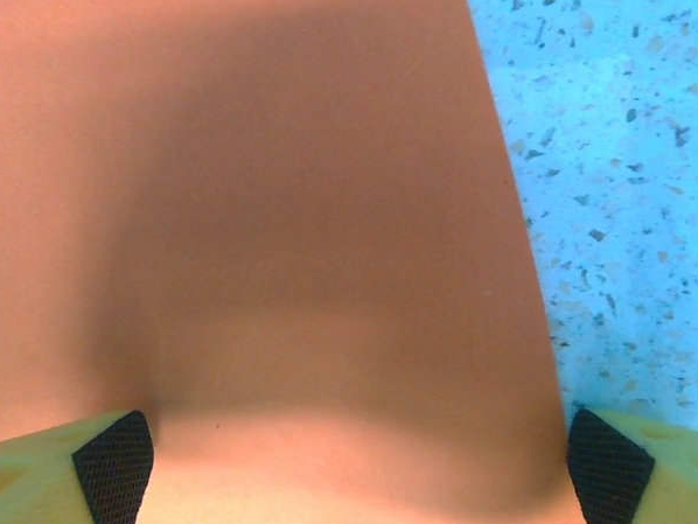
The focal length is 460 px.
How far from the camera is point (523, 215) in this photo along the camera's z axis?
88 mm

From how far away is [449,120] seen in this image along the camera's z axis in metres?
0.09

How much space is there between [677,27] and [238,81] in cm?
8.1

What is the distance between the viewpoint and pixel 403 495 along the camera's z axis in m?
0.10

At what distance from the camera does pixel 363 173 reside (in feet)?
0.29

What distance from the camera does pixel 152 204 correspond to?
0.305 ft

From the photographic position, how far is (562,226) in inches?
3.45

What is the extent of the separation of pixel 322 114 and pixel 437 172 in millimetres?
25

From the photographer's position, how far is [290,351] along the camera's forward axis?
3.74 inches

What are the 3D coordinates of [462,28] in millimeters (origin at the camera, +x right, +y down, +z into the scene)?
(21, -43, 84)

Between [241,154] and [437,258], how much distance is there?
0.04 m

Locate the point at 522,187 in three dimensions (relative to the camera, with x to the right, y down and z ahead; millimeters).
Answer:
(33, -14, 87)

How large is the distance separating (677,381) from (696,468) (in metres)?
0.03

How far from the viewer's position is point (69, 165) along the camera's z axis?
0.306ft

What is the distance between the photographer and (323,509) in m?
0.10

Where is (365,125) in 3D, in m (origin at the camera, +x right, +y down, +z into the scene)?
(0.003, -0.026, 0.088)

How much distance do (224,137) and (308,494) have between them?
0.08 metres
